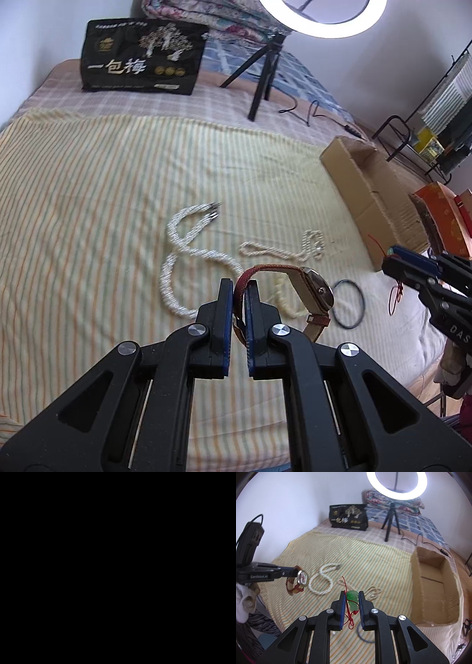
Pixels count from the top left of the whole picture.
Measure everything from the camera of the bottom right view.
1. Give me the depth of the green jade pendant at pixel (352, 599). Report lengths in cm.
11.9 centimeters.
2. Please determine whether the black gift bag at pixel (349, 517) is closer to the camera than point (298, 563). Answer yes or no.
No.
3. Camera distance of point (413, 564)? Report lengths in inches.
10.0 inches.
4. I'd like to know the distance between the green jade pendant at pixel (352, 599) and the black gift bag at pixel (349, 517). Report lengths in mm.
475 millimeters.
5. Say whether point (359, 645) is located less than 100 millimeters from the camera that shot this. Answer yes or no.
No.
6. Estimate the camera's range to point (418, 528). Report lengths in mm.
561 millimeters.
